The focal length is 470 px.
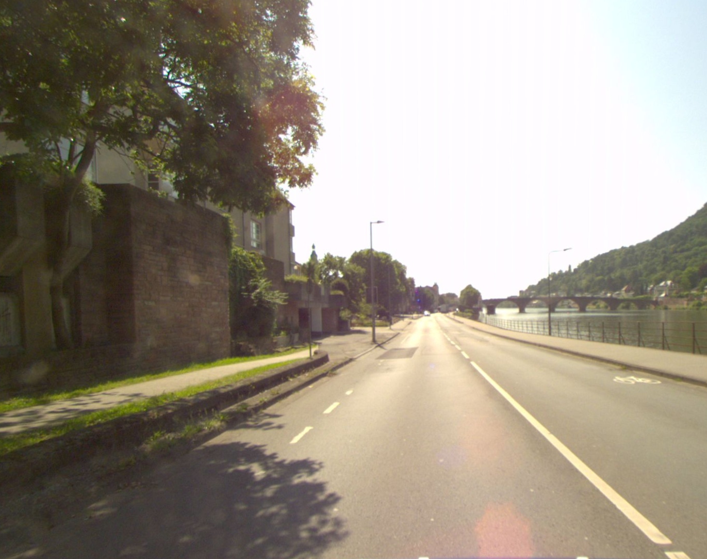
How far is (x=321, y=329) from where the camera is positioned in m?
40.4

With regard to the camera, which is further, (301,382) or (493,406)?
(301,382)

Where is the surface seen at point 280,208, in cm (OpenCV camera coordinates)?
(-121, -124, 888)

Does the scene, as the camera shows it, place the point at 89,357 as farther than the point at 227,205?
Yes

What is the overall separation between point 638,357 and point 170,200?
48.6 feet

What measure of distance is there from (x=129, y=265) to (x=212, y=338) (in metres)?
4.98

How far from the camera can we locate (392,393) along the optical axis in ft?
34.7

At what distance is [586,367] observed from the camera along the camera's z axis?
14.0 meters

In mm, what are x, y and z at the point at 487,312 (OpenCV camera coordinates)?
(20443, 5002, 68370)

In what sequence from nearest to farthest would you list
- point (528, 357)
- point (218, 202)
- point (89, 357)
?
point (218, 202)
point (89, 357)
point (528, 357)

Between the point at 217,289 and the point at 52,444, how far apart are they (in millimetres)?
12191

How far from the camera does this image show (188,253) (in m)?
16.5

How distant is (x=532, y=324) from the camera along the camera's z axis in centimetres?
3727

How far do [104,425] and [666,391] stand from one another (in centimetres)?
1043

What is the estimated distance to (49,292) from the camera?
12.3 metres

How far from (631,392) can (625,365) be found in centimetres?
475

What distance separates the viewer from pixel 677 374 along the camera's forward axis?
10646mm

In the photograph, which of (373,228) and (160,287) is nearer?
(160,287)

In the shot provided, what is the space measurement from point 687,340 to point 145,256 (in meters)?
16.9

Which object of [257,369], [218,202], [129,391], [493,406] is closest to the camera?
[218,202]

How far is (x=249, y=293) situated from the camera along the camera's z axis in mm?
23280

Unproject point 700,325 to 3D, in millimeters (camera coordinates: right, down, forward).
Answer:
(10905, 1418, 13201)

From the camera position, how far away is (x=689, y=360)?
12.9 metres
